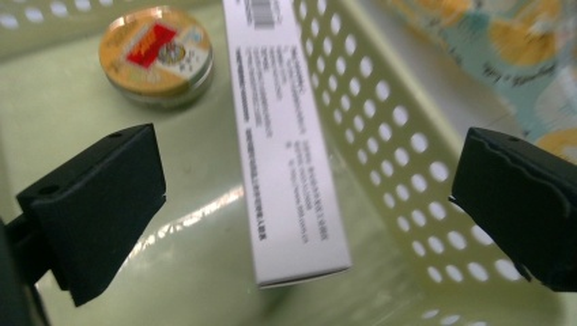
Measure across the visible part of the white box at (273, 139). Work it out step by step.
Physical span: about 2.7 cm
Opposite edges: (240, 144), (321, 133)
Span in pixels = sqrt((321 - 240)^2 + (144 - 133)^2) = 82 px
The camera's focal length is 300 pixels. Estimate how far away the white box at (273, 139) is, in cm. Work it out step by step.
Distance = focal length * physical span / span in pixels = 300 * 2.7 / 82 = 9.9 cm
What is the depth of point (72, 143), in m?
0.18
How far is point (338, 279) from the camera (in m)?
0.17
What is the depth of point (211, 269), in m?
0.17
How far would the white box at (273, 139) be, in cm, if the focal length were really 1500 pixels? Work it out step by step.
Distance = focal length * physical span / span in pixels = 1500 * 2.7 / 82 = 49.4 cm
